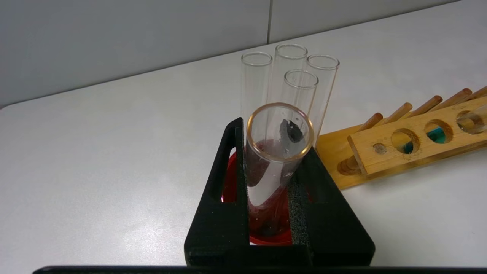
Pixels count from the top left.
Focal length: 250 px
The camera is 27 cm above the work surface.
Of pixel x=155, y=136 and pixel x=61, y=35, pixel x=155, y=136 is lower.
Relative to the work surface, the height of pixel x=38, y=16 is 11 cm.
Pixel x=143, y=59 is 2 cm above the work surface.
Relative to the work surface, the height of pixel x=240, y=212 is 19 cm.
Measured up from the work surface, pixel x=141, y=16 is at 9 cm.
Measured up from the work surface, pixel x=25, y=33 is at 9 cm.
